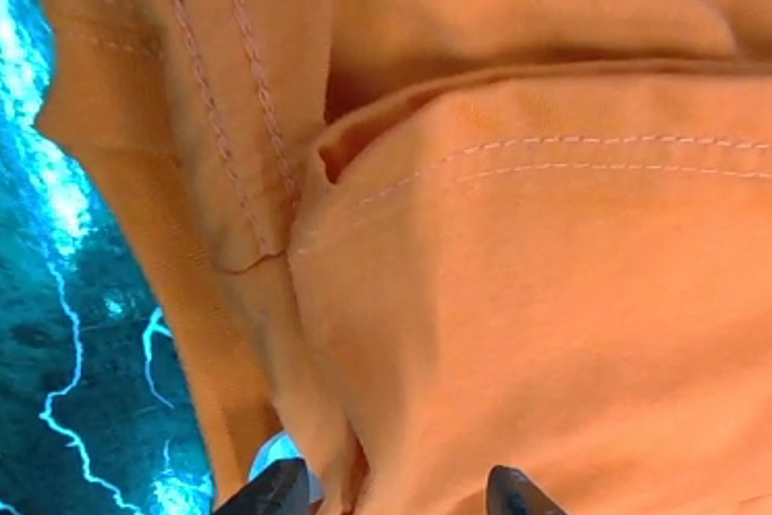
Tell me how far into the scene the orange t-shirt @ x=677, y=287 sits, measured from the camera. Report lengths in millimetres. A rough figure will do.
Roughly 176 mm
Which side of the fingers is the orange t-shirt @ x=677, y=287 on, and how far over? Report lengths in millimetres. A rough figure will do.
Right: 60 mm
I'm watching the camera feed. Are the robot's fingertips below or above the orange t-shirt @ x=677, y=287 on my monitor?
Below
